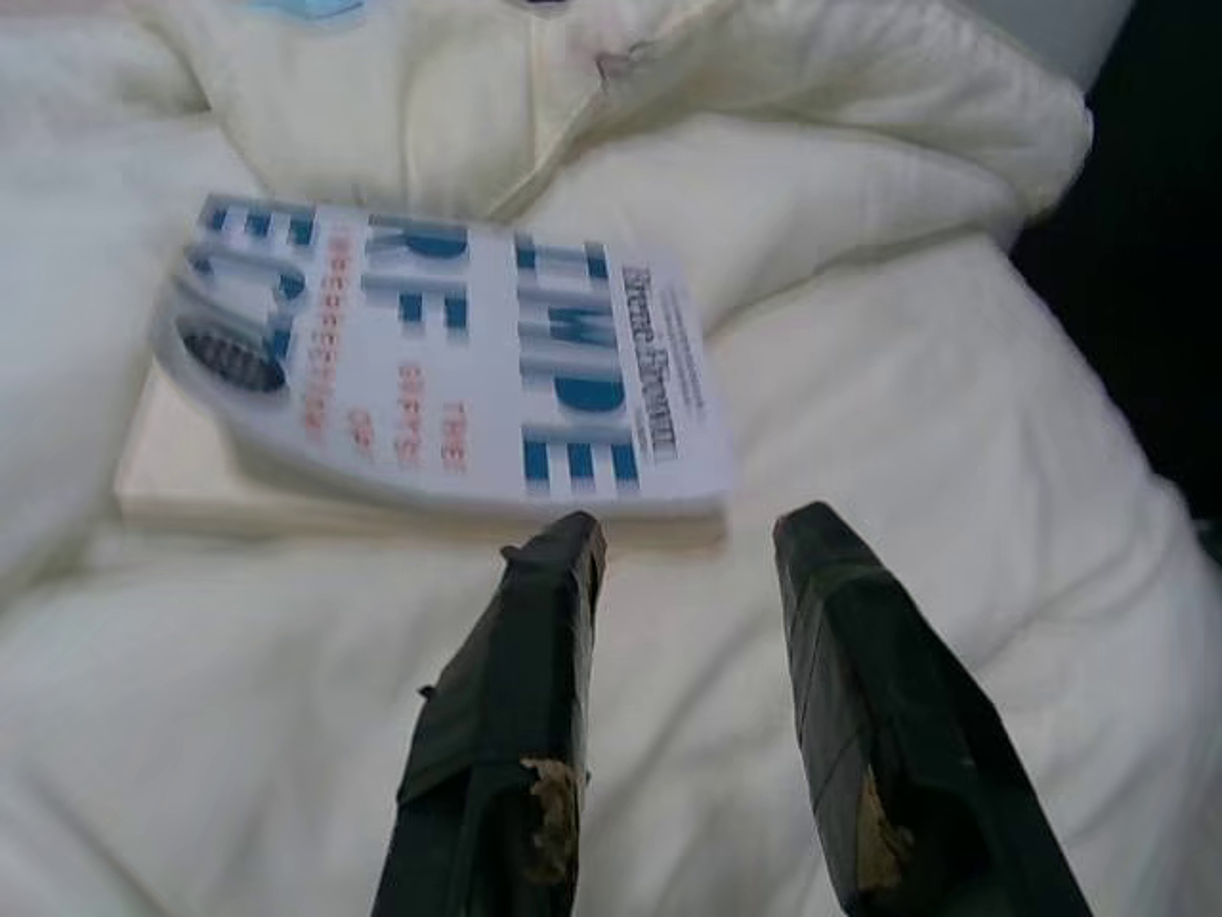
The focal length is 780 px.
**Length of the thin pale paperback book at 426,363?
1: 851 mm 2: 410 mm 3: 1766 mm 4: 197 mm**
4

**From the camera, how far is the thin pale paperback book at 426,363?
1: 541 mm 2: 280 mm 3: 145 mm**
2

